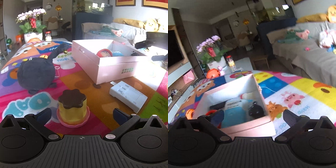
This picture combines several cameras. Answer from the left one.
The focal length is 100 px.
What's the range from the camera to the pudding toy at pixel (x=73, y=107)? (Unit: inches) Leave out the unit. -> 5
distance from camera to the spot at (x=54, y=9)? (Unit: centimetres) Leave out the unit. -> 400
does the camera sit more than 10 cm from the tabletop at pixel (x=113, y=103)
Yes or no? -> yes
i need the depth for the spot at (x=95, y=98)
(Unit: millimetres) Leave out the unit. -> 195
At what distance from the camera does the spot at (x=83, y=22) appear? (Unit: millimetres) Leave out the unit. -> 1857
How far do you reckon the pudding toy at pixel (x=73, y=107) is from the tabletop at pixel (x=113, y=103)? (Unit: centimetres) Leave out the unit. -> 10
